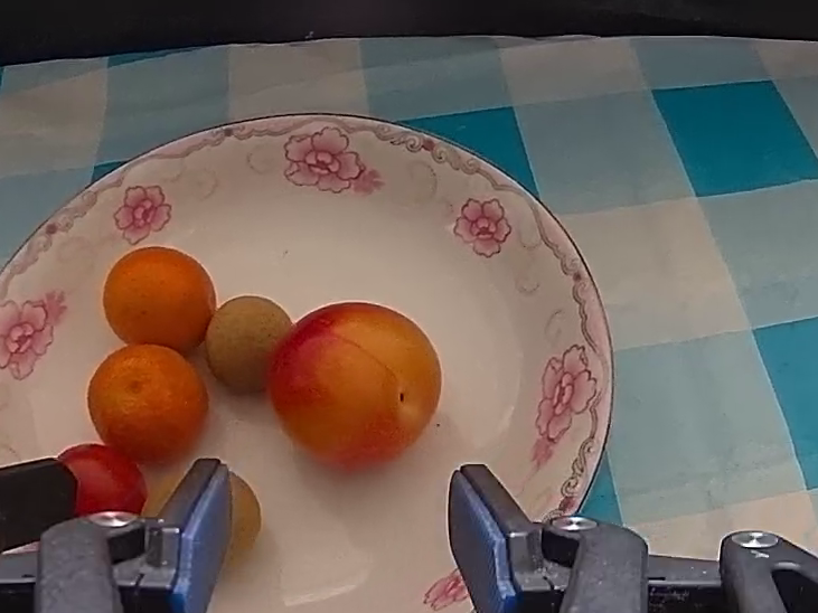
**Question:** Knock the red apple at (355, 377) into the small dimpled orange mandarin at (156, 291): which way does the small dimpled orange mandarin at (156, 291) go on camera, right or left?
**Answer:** left

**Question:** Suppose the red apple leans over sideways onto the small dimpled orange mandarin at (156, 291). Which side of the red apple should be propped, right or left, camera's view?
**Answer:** left

